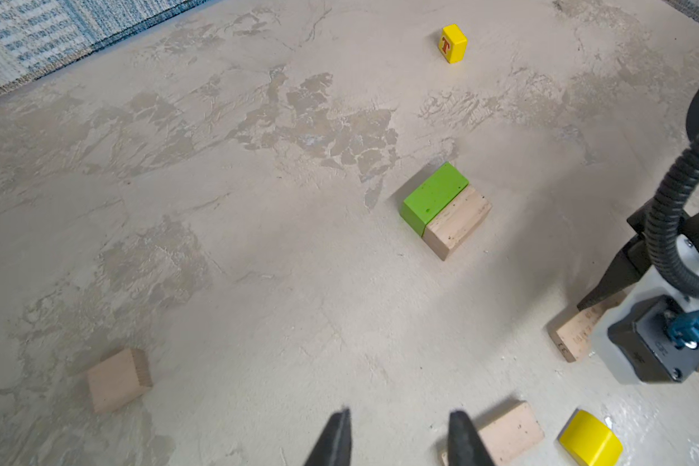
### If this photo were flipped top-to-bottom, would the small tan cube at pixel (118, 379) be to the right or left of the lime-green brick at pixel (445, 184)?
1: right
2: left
2

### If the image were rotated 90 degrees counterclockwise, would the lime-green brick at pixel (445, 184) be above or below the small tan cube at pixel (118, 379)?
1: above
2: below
1

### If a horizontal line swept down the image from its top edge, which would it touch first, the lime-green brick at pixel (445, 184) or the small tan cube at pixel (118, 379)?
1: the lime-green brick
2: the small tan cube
1

